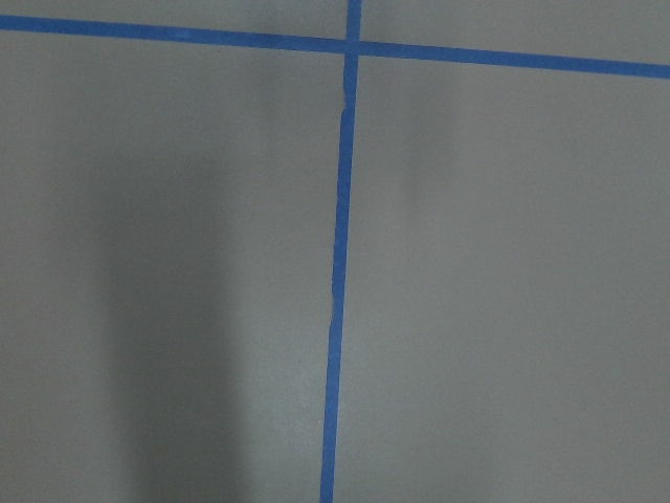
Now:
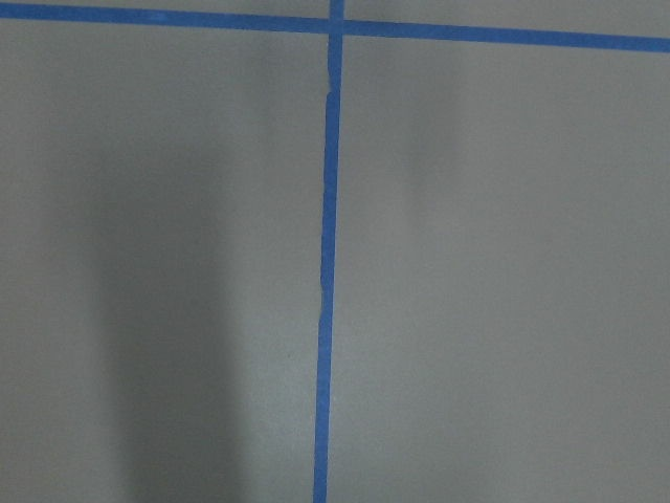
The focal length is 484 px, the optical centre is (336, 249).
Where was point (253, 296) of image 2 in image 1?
[266, 302]
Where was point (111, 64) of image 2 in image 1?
[136, 77]
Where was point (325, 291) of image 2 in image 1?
[335, 300]
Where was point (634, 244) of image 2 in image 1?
[632, 260]
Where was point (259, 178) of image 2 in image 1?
[274, 189]
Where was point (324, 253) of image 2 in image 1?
[335, 262]
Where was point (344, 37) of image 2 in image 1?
[360, 57]
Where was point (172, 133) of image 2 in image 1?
[192, 145]
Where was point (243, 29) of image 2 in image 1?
[263, 48]
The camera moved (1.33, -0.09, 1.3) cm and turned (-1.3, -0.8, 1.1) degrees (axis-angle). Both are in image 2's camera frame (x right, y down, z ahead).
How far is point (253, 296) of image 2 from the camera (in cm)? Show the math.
Match in image 1: (266, 302)
Lens distortion: small
Corrected for the turn = (266, 302) rotated by (1.3, 0.8, -1.1) degrees = (274, 292)
Parallax in x = 274 - 253 = 21 px
Pixels from centre = 274 - 336 = -62 px
Depth = (focal length * move right - pixels from centre * move ahead) / parallax = (484 * 1.33 - (-62) * 1.3) / 21 = (643.72 - (-80.6)) / 21 = 724.32 / 21 = 34.5 cm
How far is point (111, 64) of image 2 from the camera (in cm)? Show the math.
Match in image 1: (136, 77)
Lens distortion: small
Corrected for the turn = (136, 77) rotated by (1.3, 0.8, -1.1) degrees = (139, 69)
Parallax in x = 139 - 111 = 28 px
Pixels from centre = 139 - 336 = -197 px
Depth = (focal length * move right - pixels from centre * move ahead) / parallax = (484 * 1.33 - (-197) * 1.3) / 28 = (643.72 - (-256.1)) / 28 = 899.82 / 28 = 32.1 cm
